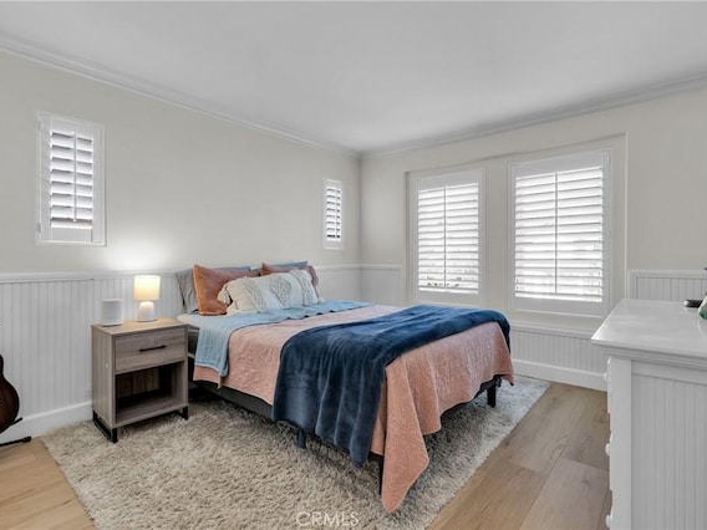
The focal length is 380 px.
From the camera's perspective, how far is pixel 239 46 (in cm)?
247

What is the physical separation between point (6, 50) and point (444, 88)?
310 cm

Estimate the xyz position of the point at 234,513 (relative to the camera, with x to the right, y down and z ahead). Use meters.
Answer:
(-0.56, 1.17, 1.75)

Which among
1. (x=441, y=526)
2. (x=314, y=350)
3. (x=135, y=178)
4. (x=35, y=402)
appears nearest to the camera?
(x=441, y=526)

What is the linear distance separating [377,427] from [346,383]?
0.26 metres

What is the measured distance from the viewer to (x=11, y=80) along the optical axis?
2.40 m

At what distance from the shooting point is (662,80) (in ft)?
9.96

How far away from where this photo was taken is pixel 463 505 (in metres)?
1.86

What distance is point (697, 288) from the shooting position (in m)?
3.05

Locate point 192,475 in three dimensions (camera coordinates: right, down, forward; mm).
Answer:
(-885, 1156, 2040)

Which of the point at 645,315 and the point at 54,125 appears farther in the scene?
the point at 54,125

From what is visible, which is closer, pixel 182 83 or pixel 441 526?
pixel 441 526

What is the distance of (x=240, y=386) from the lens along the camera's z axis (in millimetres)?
2499

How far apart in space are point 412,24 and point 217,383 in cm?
267

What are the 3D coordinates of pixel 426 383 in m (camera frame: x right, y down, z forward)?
(0.38, 0.63, 2.01)

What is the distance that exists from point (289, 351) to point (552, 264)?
2.82 meters

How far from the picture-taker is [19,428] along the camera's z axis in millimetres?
2418

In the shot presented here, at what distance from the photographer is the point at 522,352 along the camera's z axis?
3.94 metres

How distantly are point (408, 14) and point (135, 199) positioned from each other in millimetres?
2401

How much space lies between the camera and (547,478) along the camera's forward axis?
6.92 ft

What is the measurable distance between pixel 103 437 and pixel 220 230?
1.90 m

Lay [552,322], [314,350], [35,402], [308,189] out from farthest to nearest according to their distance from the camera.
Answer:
[308,189], [552,322], [35,402], [314,350]

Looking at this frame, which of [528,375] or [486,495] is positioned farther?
[528,375]
